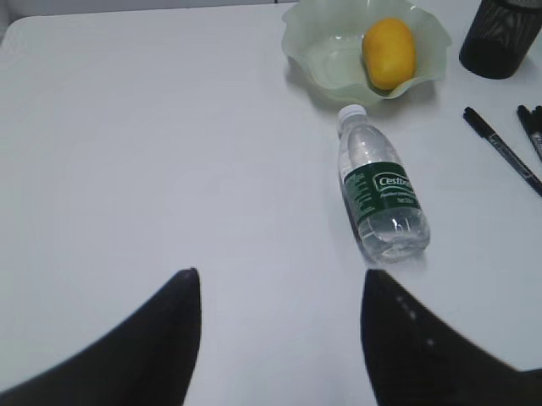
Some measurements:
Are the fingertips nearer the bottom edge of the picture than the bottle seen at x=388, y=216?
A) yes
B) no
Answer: A
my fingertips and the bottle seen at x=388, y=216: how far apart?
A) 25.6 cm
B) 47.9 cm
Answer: A
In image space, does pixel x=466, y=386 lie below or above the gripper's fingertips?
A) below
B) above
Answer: A
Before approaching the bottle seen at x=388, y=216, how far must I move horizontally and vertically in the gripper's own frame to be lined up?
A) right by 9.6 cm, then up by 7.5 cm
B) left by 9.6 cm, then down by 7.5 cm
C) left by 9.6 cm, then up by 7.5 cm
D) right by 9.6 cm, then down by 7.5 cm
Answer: D
